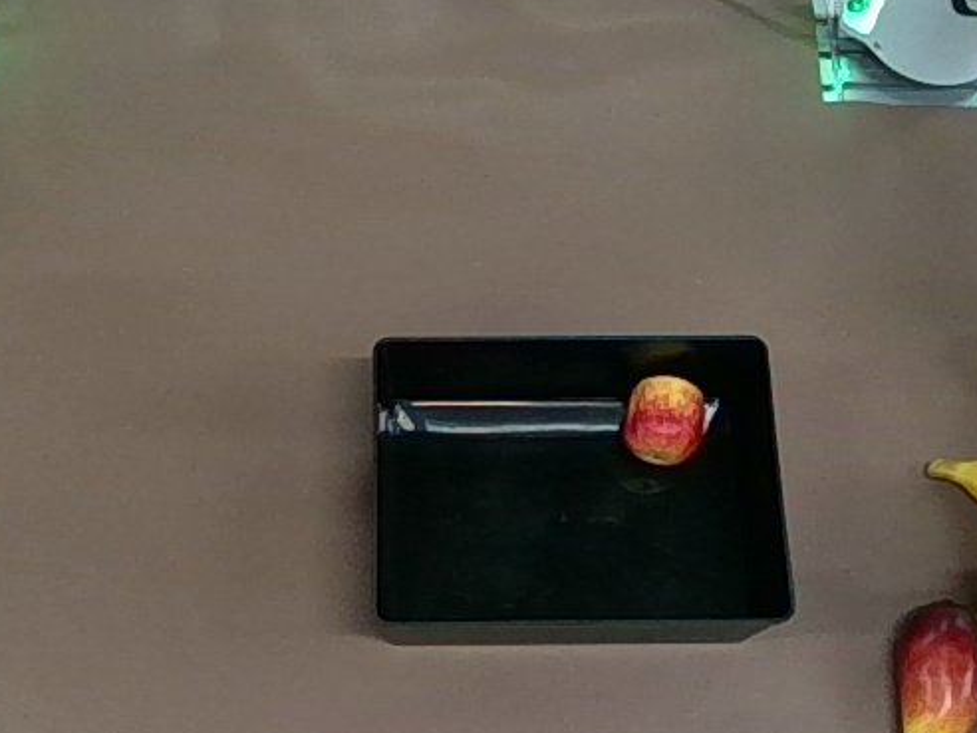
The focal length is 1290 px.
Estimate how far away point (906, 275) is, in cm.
119.0
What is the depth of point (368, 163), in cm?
122.2
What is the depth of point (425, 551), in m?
1.10
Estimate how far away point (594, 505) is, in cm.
111.4
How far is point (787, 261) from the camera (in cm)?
119.7
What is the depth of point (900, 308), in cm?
118.4
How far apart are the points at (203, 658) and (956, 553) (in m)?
0.65
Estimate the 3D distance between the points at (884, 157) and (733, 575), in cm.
44.8
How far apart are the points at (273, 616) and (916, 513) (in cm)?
56.0
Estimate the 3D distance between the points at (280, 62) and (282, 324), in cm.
27.7
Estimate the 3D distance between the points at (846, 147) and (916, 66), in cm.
11.7
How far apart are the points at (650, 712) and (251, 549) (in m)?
0.36
